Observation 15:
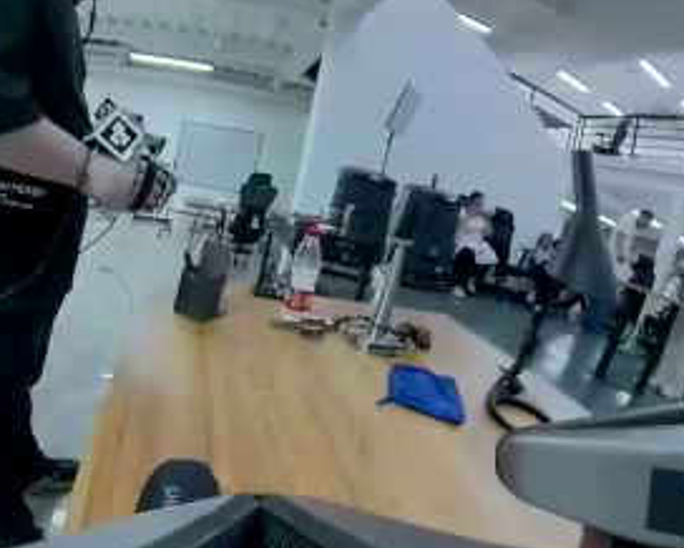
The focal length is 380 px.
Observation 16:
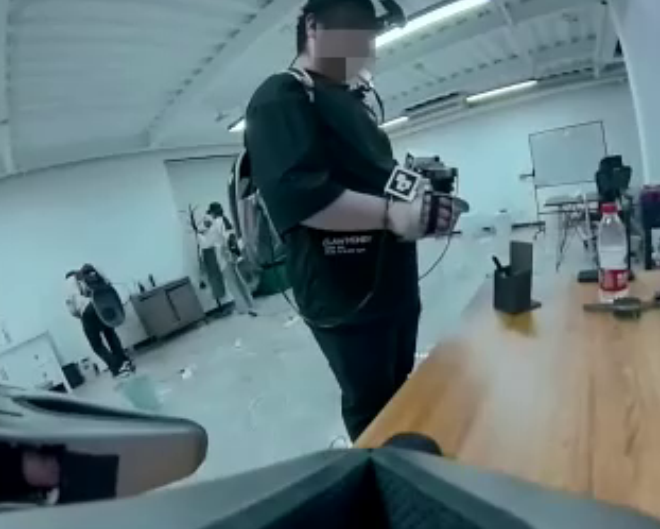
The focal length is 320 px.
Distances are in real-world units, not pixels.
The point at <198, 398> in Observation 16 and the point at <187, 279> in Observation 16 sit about 231.3 centimeters from each other.
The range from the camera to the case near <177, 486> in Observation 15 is 27.6 centimeters.
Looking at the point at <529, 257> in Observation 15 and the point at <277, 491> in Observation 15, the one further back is the point at <529, 257> in Observation 15.
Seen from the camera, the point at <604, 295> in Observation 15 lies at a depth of 62.2 centimeters.
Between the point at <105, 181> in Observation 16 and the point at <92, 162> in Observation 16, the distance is 33.4 centimeters.
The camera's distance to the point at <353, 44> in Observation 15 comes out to 339.9 centimeters.
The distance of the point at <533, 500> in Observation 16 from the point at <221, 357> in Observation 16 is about 337.8 centimeters.
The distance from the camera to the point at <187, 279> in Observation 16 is 433.0 centimeters.
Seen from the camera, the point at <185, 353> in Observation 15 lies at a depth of 61.3 centimeters.
